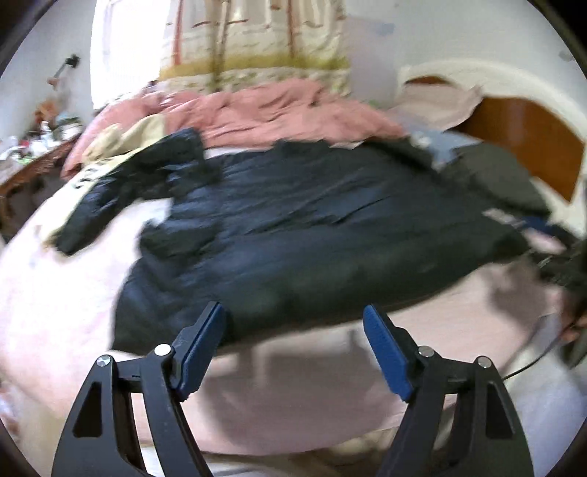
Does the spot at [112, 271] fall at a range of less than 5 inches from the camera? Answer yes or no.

no

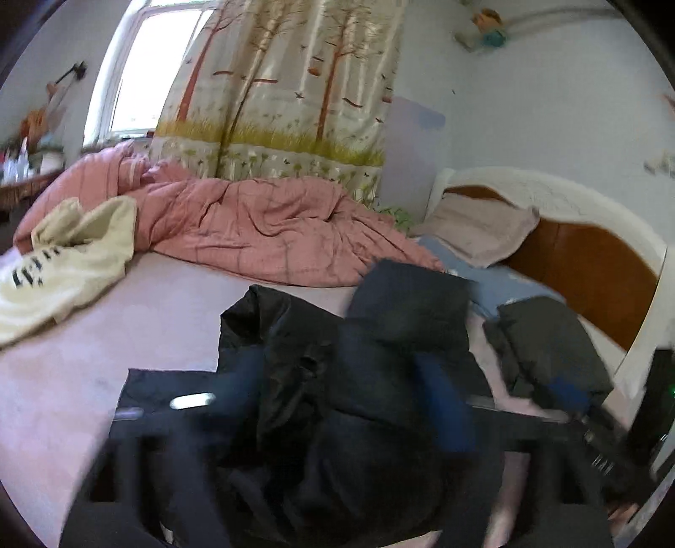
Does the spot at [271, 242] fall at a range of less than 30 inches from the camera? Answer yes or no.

yes

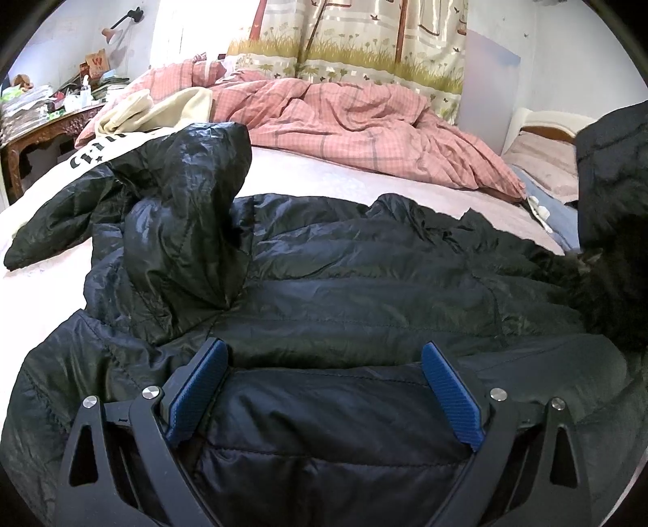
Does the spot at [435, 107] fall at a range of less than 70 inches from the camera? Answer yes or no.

yes

